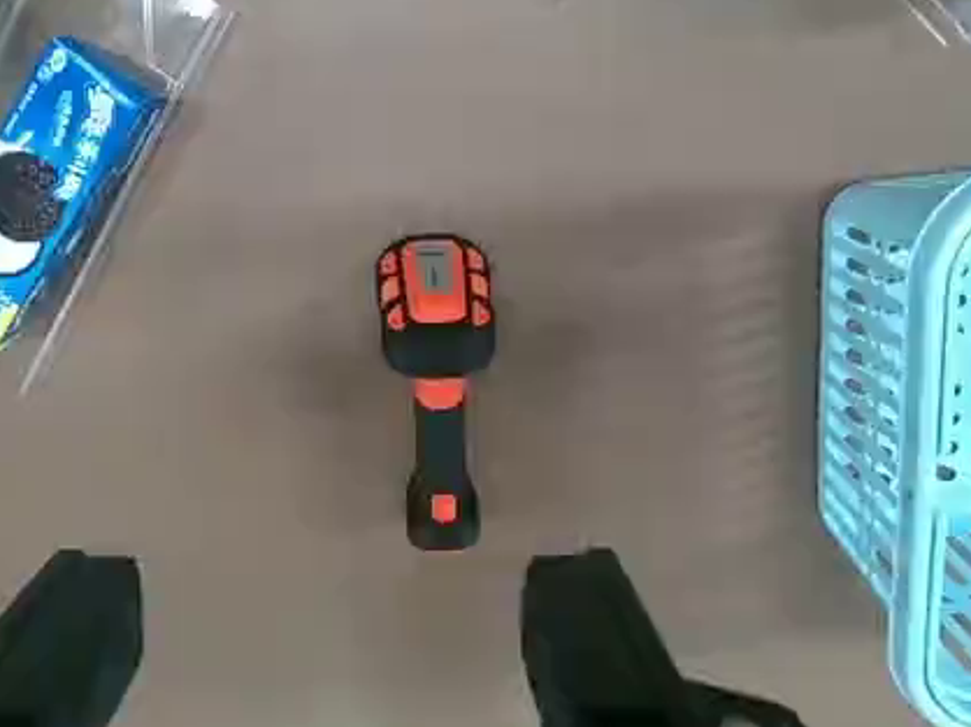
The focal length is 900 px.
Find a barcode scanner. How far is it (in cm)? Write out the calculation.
Position in the image: (435, 372)
Edges: (429, 236), (455, 548)
Apparent size = sqrt((455 - 429)^2 + (548 - 236)^2) = 313 px
Real size ≈ 20.2 cm
Depth = focal length * real size / apparent size = 900 * 20.2 / 313 = 58.1 cm
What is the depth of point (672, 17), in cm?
56.6
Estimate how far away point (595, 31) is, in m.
0.57
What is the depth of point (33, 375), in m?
0.62
